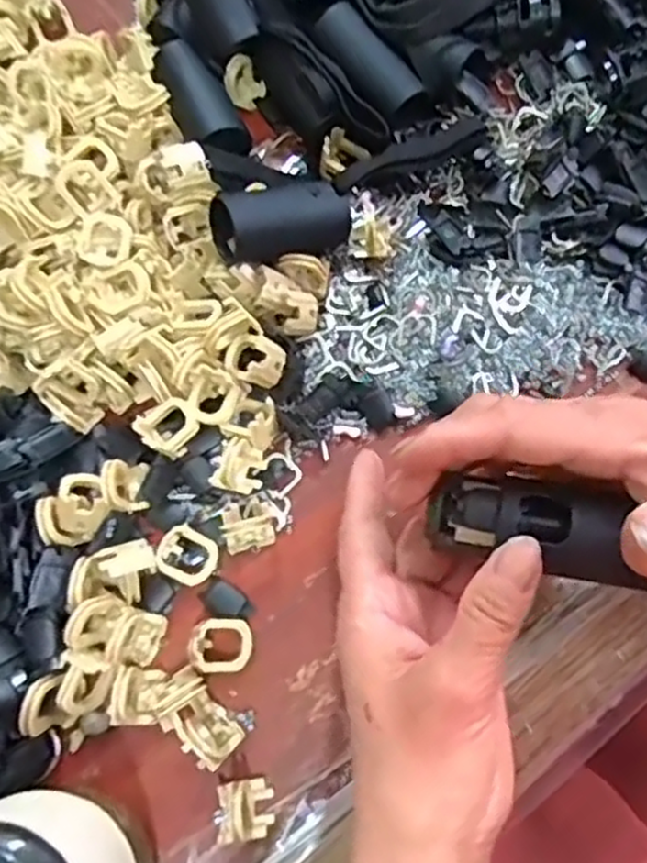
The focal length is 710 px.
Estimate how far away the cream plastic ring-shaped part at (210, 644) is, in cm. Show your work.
Edges: (187, 646), (253, 646)
Physical size ≈ 2.8 cm
Apparent size = 253 - 187 = 66 px
Depth = focal length × physical size / apparent size = 710 × 2.8 / 66 = 30.1 cm
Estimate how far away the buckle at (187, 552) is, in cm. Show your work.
Edges: (160, 540), (214, 573)
Physical size ≈ 2.8 cm
Apparent size = √((214 - 160)² + (573 - 540)²) = 63 px
Depth = focal length × physical size / apparent size = 710 × 2.8 / 63 = 31.6 cm
